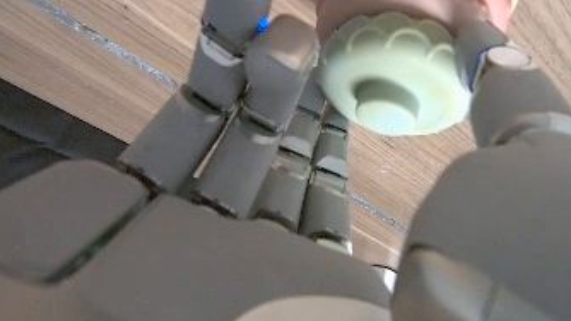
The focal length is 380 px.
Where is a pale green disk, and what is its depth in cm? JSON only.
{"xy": [395, 81], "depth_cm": 13.3}
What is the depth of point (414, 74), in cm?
12.9
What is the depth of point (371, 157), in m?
0.374
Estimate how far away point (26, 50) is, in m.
0.392
